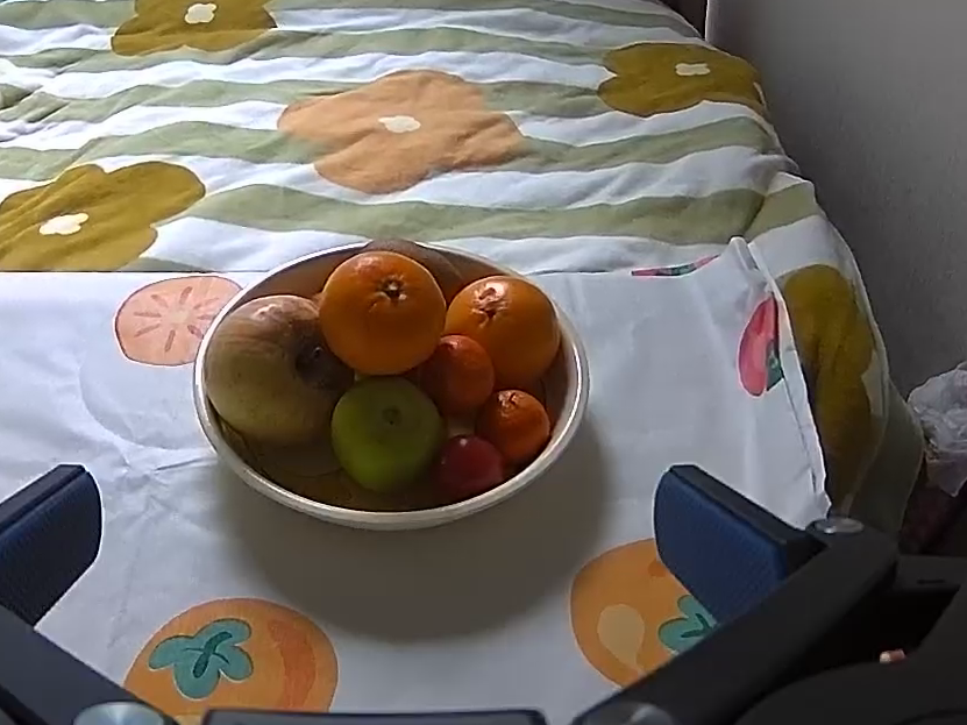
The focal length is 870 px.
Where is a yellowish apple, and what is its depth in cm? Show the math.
Position in the image: (267, 386)
Endpoints: (236, 303), (304, 445)
Size in the image = sqrt((304 - 236)^2 + (445 - 303)^2) = 157 px
True size: about 7.4 cm
Depth = focal length * true size / size in the image = 870 * 7.4 / 157 = 41.0 cm
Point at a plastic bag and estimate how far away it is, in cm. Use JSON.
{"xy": [965, 416], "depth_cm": 74.9}
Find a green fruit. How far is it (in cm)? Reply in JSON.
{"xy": [385, 433], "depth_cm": 38.7}
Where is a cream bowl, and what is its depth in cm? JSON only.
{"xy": [563, 421], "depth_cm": 40.8}
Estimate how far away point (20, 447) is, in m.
0.440
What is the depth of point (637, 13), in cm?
133.1
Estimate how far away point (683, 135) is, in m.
0.977
